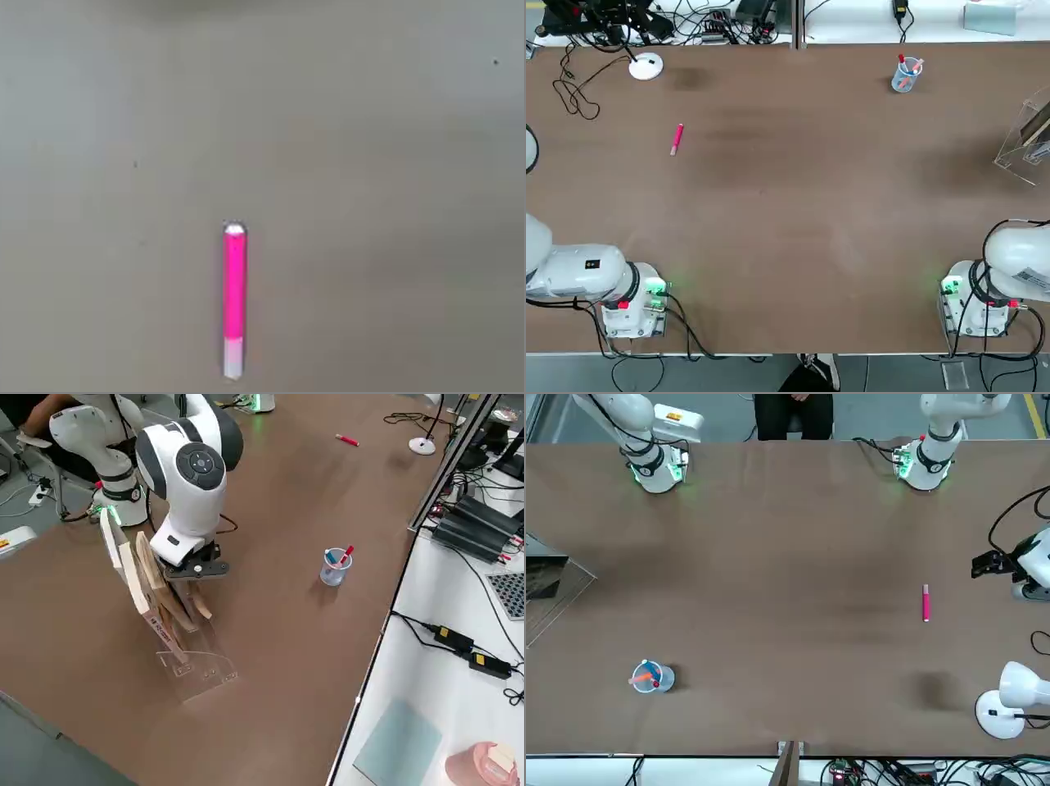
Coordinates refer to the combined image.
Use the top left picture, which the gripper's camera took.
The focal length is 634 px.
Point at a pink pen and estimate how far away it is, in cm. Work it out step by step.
Pixel: (234, 301)
Endpoints: (233, 378), (236, 225)
Span in pixels = sqrt((236 - 233)^2 + (378 - 225)^2) = 153 px
Real span: about 13.5 cm
Distance from the camera = focal length * real span / span in pixels = 634 * 13.5 / 153 = 55.9 cm
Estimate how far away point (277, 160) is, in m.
0.516
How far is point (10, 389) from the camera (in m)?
0.559
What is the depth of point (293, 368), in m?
0.562
